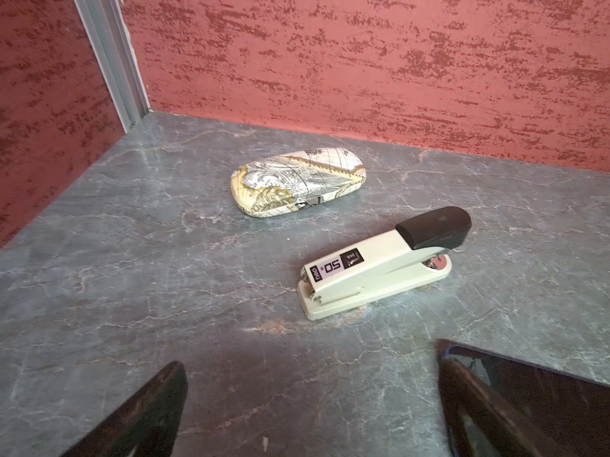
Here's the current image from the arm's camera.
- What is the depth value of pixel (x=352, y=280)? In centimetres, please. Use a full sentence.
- The distance from the camera to pixel (x=352, y=280) is 19 centimetres.
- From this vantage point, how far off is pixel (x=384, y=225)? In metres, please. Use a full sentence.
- Pixel (x=384, y=225) appears at a camera distance of 0.28 metres.
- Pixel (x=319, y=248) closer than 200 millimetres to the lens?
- No.
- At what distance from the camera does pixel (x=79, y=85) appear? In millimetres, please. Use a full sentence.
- From the viewpoint of this photo, pixel (x=79, y=85) is 332 millimetres away.
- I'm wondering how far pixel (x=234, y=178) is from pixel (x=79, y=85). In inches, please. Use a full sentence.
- A string stretched from pixel (x=79, y=85) to pixel (x=234, y=178) would measure 10 inches.
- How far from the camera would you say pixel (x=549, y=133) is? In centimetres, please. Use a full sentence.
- The camera is separated from pixel (x=549, y=133) by 40 centimetres.
